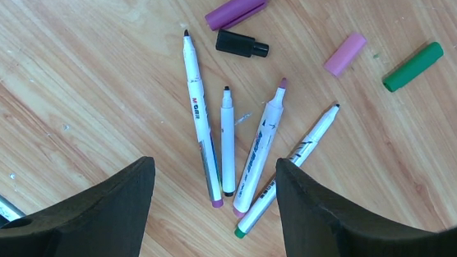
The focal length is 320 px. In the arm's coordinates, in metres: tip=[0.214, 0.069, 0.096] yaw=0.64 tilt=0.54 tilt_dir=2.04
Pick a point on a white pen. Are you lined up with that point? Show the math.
White pen: pixel (196, 90)
Going straight down, the gripper lands at: (207, 117)
Gap right in the picture ≈ -0.008 m
Gap up in the picture ≈ 0.020 m
Picture right, in the arm's axes = (cos(yaw), sin(yaw)) = (cos(0.64), sin(0.64)) = (0.802, 0.597)
Picture up, in the arm's axes = (-sin(yaw), cos(yaw)) = (-0.597, 0.802)
Move = gap right × picture right + gap up × picture up = -0.008 × (0.802, 0.597) + 0.020 × (-0.597, 0.802) = (-0.018, 0.011) m
New position = tip + move = (0.214, 0.069) + (-0.018, 0.011) = (0.196, 0.080) m
Length of the move = √((-0.018)² + 0.011²) = 0.021 m
Lined up (within 0.02 m)? 0.021 ≥ 0.02, so no
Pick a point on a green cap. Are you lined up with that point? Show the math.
Green cap: pixel (424, 59)
Going straight down, the gripper lands at: (207, 117)
Gap right in the picture ≈ 0.149 m
Gap up in the picture ≈ 0.039 m
Picture right, in the arm's axes = (cos(yaw), sin(yaw)) = (cos(0.64), sin(0.64)) = (0.802, 0.597)
Picture up, in the arm's axes = (-sin(yaw), cos(yaw)) = (-0.597, 0.802)
Move = gap right × picture right + gap up × picture up = 0.149 × (0.802, 0.597) + 0.039 × (-0.597, 0.802) = (0.096, 0.120) m
New position = tip + move = (0.214, 0.069) + (0.096, 0.120) = (0.310, 0.189) m
Length of the move = √(0.096² + 0.120²) = 0.154 m
Lined up (within 0.02 m)? 0.154 ≥ 0.02, so no
